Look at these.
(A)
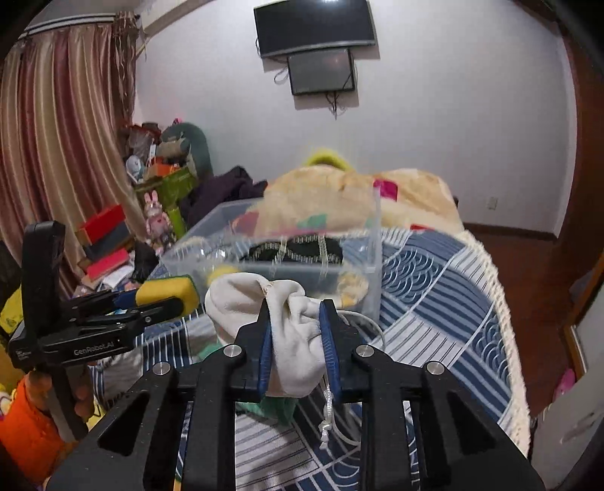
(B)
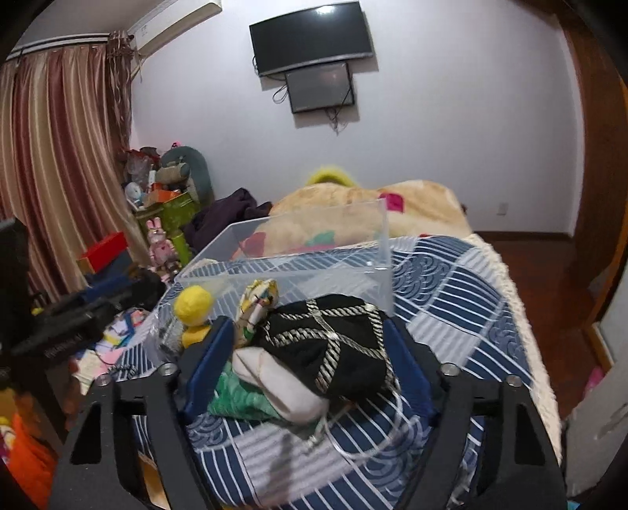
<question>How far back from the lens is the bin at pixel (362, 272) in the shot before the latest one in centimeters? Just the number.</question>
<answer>16.9</answer>
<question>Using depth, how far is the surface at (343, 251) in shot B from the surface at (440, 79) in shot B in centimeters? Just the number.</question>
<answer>147.5</answer>
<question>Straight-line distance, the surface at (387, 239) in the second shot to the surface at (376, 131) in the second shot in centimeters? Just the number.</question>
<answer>138.4</answer>
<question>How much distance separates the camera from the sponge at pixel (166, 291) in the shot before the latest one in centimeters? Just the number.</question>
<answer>18.6</answer>
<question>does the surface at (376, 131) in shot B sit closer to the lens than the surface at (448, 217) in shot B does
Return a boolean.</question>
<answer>false</answer>
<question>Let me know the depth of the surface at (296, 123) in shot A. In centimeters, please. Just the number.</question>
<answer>138.7</answer>
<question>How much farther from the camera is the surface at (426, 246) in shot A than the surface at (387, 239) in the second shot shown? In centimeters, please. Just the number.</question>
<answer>4.0</answer>
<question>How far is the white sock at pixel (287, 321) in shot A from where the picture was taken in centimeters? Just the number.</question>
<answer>11.1</answer>
